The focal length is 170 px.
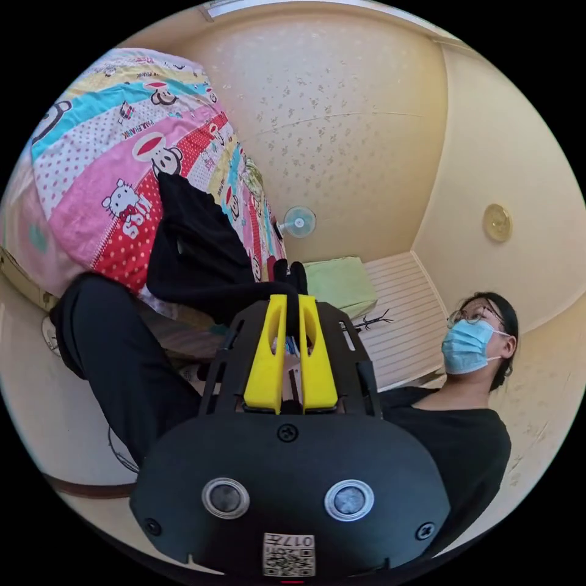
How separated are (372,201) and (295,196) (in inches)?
38.46

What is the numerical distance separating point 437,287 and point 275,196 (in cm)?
291.9

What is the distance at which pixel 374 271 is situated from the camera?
282.4 cm

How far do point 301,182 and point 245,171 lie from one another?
0.656 metres

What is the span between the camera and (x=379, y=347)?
7.825 ft

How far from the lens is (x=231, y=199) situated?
2.373 feet

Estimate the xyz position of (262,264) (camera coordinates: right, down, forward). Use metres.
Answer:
(-0.192, -0.203, 0.973)

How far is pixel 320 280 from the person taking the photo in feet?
8.461

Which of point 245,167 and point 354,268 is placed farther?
point 354,268

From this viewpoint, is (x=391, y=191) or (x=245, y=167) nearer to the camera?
(x=245, y=167)

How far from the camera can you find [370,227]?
2.218 metres

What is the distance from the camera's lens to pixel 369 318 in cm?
255.5

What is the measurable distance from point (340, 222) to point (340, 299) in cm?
107.2

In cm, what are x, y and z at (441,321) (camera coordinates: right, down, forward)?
(247.3, 36.7, 228.3)

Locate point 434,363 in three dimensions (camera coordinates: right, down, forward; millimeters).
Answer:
(2186, 1006, 2081)

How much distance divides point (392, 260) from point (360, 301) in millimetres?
1180

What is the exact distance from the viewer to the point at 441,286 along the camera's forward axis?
2285mm

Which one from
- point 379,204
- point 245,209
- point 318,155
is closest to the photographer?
point 245,209

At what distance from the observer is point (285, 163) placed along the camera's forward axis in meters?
1.346

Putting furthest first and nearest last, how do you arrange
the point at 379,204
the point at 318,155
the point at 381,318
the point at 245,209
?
the point at 381,318
the point at 379,204
the point at 318,155
the point at 245,209

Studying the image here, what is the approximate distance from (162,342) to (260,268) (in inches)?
24.10

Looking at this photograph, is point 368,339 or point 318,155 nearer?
point 318,155

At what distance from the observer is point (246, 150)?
1151 millimetres
